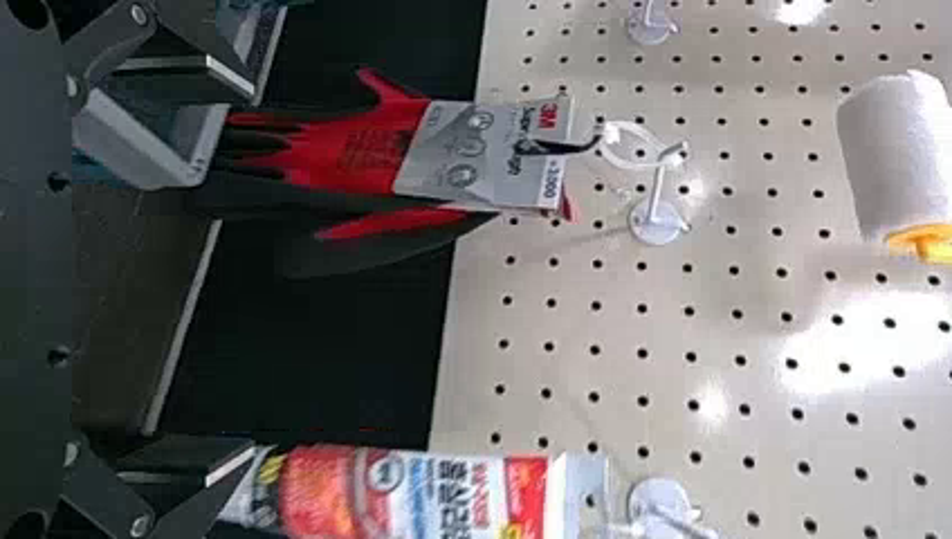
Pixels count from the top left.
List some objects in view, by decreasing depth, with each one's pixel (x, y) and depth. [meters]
- white wall hook: [650, 23], 0.387 m
- white wall hook: [654, 221], 0.326 m
- white paint roller: [894, 131], 0.227 m

